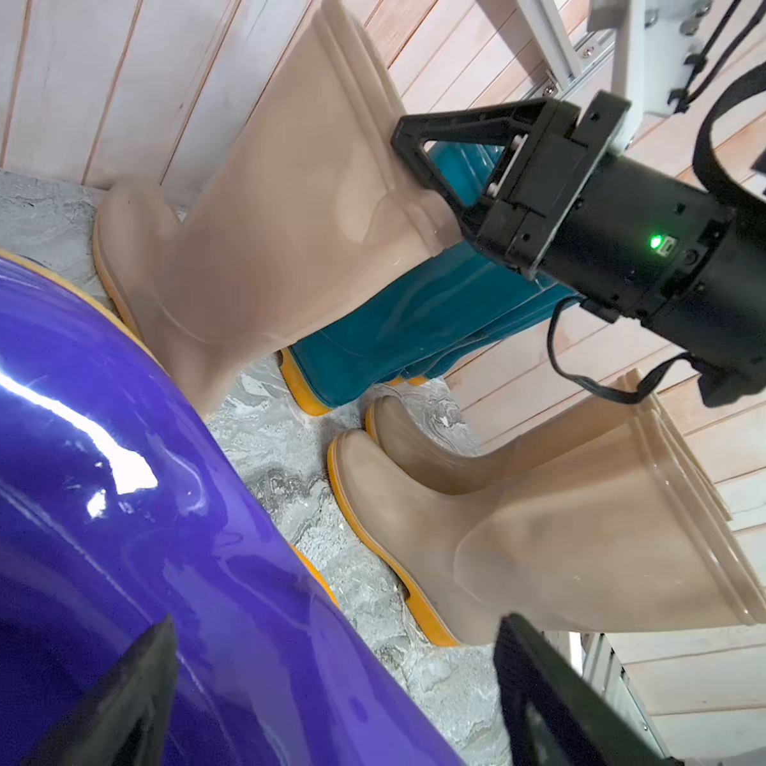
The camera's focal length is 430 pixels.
Operator: you're the gripper. is the beige rain boot at pixel (592, 544) less than 41 cm from your fingertips?
(1) No
(2) Yes
Robot: (2) Yes
